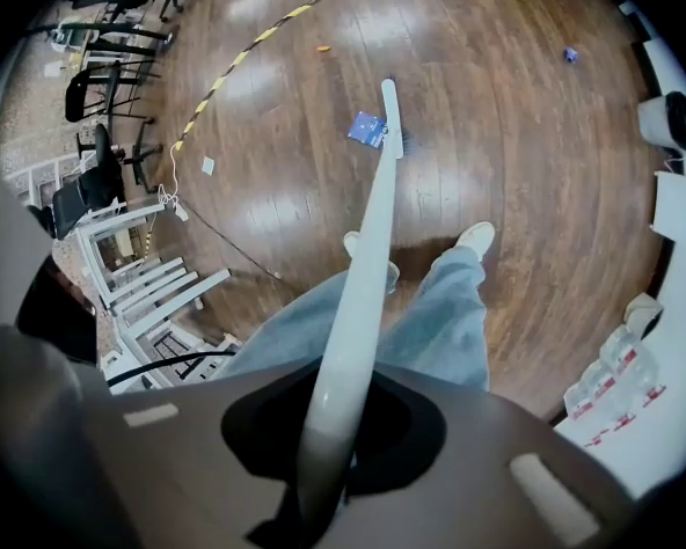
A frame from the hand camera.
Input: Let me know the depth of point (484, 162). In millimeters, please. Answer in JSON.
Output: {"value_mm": 416}
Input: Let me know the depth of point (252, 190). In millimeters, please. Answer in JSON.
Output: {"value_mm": 732}
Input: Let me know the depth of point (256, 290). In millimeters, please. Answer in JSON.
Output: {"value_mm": 1047}
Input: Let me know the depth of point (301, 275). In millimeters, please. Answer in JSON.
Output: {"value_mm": 864}
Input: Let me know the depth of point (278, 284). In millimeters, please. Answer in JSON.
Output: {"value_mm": 951}
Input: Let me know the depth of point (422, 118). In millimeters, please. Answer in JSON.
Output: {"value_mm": 419}
